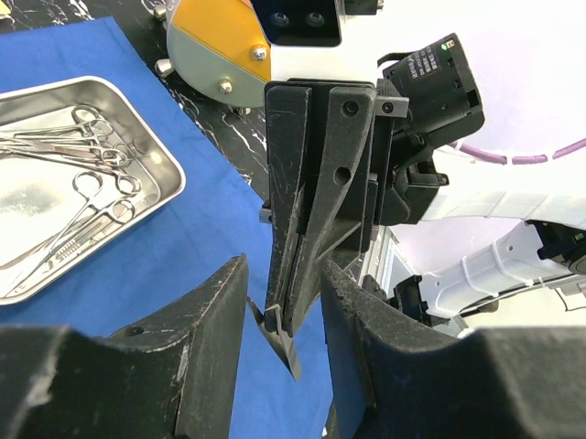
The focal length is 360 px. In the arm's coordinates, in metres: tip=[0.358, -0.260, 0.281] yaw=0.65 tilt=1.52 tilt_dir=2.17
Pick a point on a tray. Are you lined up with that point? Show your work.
Tray: at (39, 200)
Going straight down, the gripper lands at: (63, 371)
Offset right in the picture ≈ -0.071 m
Offset up in the picture ≈ 0.142 m
Picture right, in the arm's axes = (cos(yaw), sin(yaw)) = (cos(0.65), sin(0.65)) = (0.796, 0.605)
Picture up, in the arm's axes = (-sin(yaw), cos(yaw)) = (-0.605, 0.796)
Move = offset right × picture right + offset up × picture up = -0.071 × (0.796, 0.605) + 0.142 × (-0.605, 0.796) = (-0.142, 0.070) m
Goal = tip + move = (0.358, -0.260) + (-0.142, 0.070) = (0.216, -0.190) m
Distance to move = √((-0.142)² + 0.070²) = 0.158 m
Lined up (within 0.02 m)? 0.158 ≥ 0.02, so no
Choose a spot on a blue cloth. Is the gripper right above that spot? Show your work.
Blue cloth: at (169, 253)
Going straight down, the gripper lands at: (63, 371)
Offset right in the picture ≈ 0.068 m
Offset up in the picture ≈ 0.142 m
Picture right, in the arm's axes = (cos(yaw), sin(yaw)) = (cos(0.65), sin(0.65)) = (0.796, 0.605)
Picture up, in the arm's axes = (-sin(yaw), cos(yaw)) = (-0.605, 0.796)
Move = offset right × picture right + offset up × picture up = 0.068 × (0.796, 0.605) + 0.142 × (-0.605, 0.796) = (-0.032, 0.154) m
Goal = tip + move = (0.358, -0.260) + (-0.032, 0.154) = (0.326, -0.106) m
Distance to move = √((-0.032)² + 0.154²) = 0.157 m
Lined up (within 0.02 m)? 0.157 ≥ 0.02, so no
